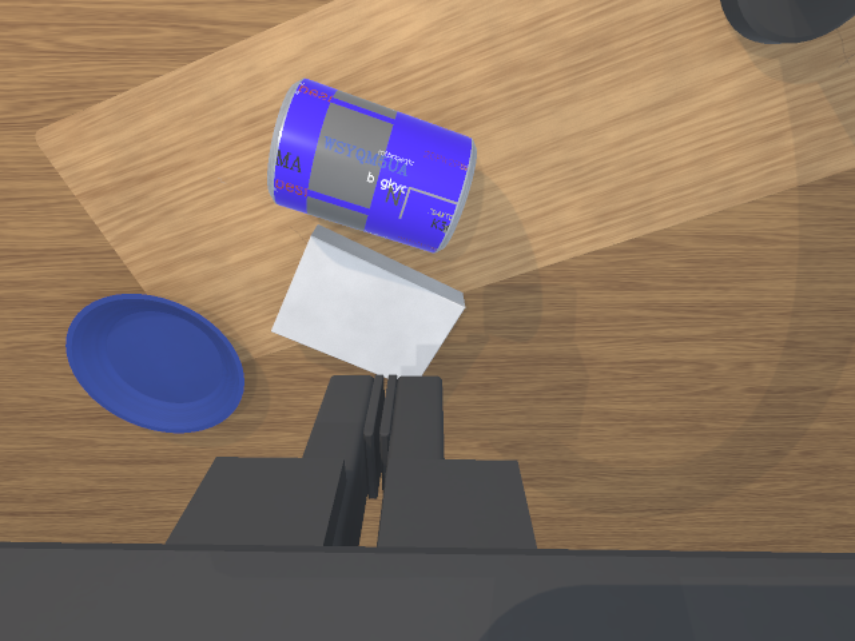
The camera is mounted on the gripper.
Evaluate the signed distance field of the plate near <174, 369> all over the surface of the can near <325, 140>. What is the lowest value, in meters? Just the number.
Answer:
0.12
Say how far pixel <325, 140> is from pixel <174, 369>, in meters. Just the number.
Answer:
0.26
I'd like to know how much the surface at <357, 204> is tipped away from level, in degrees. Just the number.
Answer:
21
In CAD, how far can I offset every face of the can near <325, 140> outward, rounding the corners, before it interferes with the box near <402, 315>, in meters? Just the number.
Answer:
0.02
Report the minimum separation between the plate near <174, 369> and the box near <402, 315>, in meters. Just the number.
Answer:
0.04
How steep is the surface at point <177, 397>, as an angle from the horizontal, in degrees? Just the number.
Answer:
2
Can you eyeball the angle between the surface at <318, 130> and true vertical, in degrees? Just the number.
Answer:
60
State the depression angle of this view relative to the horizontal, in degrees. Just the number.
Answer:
60
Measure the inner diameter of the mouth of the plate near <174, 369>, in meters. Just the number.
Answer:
0.13
